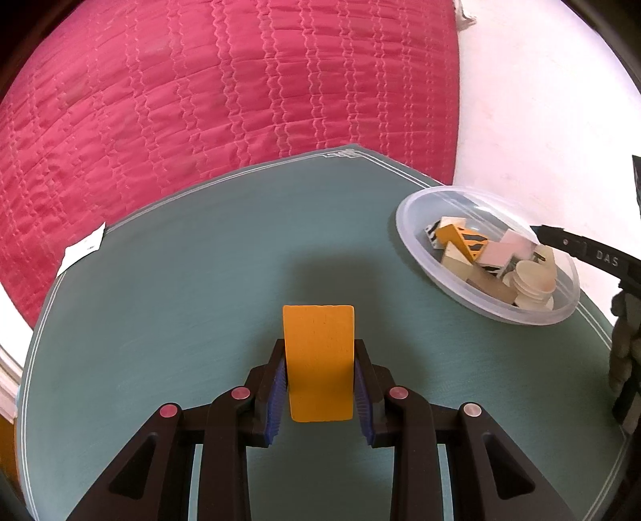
**Question:** Tell me the distance between the orange wooden block near (319, 361) and the red quilted bedspread near (200, 100). Report lengths in mm.
**Answer:** 560 millimeters

**Question:** How much further away from here is the red quilted bedspread near (200, 100) than pixel (375, 419)? Report lengths in mm.
**Answer:** 305 millimeters

**Question:** Compute the depth of the green mat near (160, 321) in camera coordinates. Report lengths in mm.
**Answer:** 200 millimeters

**Question:** Is the orange wooden block near (319, 361) farther from the camera than pixel (222, 316), or is it the other way around?
**Answer:** Pixel (222, 316)

**Question:** Of pixel (329, 182) and pixel (147, 246), which lies nearer to the camera?
**Answer:** Pixel (147, 246)

